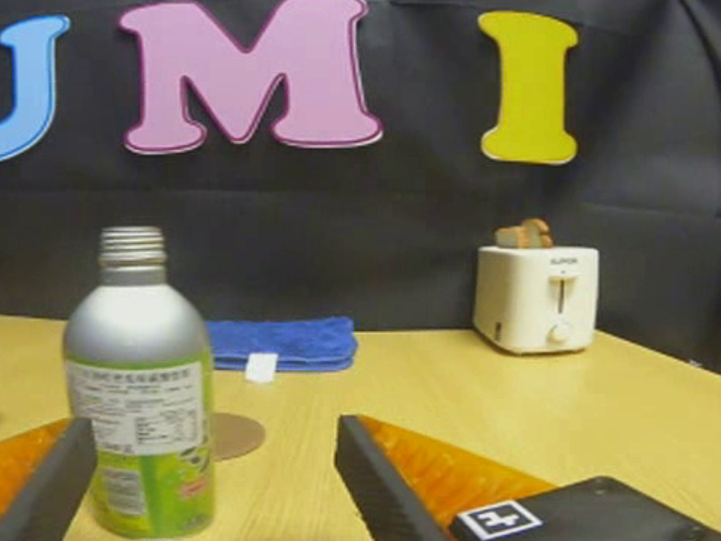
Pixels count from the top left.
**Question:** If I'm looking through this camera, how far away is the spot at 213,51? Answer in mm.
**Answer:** 587mm

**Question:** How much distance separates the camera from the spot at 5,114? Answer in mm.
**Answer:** 532mm

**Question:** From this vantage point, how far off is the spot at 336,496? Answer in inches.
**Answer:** 10.1in

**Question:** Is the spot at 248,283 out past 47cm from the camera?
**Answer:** yes

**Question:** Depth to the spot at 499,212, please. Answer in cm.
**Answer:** 69.8cm

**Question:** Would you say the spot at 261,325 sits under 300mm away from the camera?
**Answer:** no

